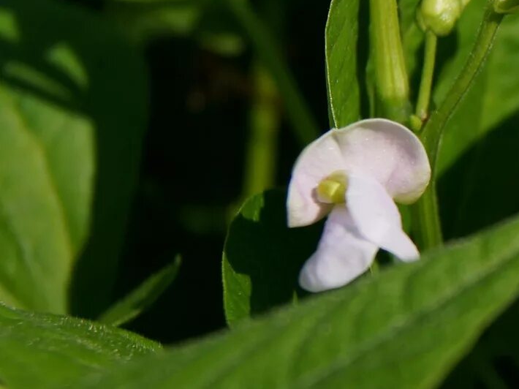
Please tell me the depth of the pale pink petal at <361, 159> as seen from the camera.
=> 18.9 cm.
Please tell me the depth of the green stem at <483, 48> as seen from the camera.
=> 20.1 cm.
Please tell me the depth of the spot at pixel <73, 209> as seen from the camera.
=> 27.4 cm.
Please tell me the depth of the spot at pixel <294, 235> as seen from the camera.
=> 21.1 cm.
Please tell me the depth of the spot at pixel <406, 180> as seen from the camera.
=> 19.1 cm.
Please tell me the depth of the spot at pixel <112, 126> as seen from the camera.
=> 27.8 cm.
